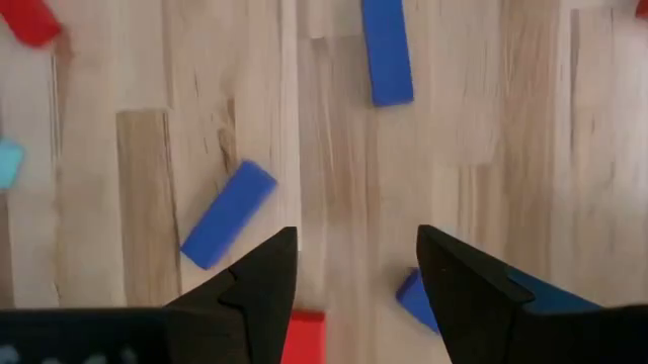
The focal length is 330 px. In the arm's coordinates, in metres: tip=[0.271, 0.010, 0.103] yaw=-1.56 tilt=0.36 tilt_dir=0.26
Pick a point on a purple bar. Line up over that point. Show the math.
Purple bar: pixel (228, 214)
Where the gripper would land: (361, 209)
Offset right in the image ~ -0.088 m
Offset up in the image ~ -0.003 m
Image right, in the arm's axes = (cos(yaw), sin(yaw)) = (cos(-1.56), sin(-1.56)) = (0.011, -1.000)
Image up, in the arm's axes = (-sin(yaw), cos(yaw)) = (1.000, 0.011)
Move = offset right * image right + offset up * image up = -0.088 * (0.011, -1.000) + (-0.003) * (1.000, 0.011) = (-0.004, 0.088) m
New position = tip + move = (0.271, 0.010) + (-0.004, 0.088) = (0.267, 0.098) m
Distance to move = sqrt((-0.004)**2 + 0.088**2) = 0.088 m
Already lined up (within 0.02 m)? 0.088 >= 0.02, so no
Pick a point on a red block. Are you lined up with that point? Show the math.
Red block: pixel (303, 334)
Where the gripper would land: (361, 209)
Offset right in the image ~ -0.039 m
Offset up in the image ~ -0.083 m
Image right, in the arm's axes = (cos(yaw), sin(yaw)) = (cos(-1.56), sin(-1.56)) = (0.011, -1.000)
Image up, in the arm's axes = (-sin(yaw), cos(yaw)) = (1.000, 0.011)
Move = offset right * image right + offset up * image up = -0.039 * (0.011, -1.000) + (-0.083) * (1.000, 0.011) = (-0.083, 0.038) m
New position = tip + move = (0.271, 0.010) + (-0.083, 0.038) = (0.188, 0.048) m
Distance to move = sqrt((-0.083)**2 + 0.038**2) = 0.091 m
Lined up (within 0.02 m)? 0.091 >= 0.02, so no
